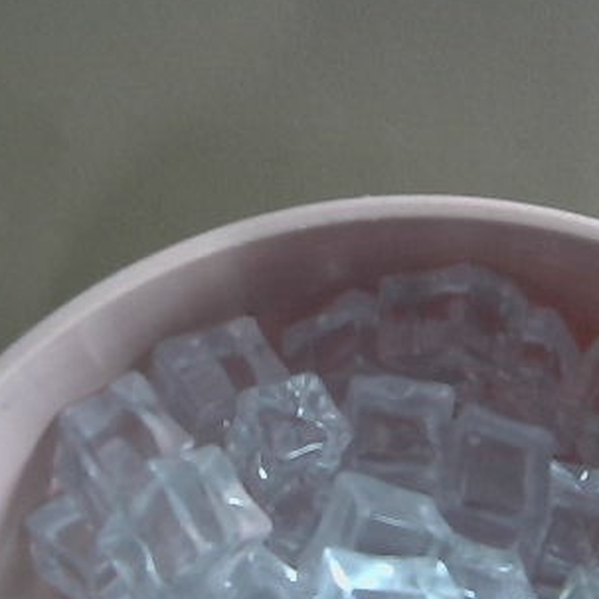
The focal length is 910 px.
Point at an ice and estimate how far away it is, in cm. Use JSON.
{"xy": [206, 366], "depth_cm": 19.4}
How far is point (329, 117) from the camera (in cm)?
24.2
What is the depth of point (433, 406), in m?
0.192
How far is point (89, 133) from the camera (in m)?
0.246
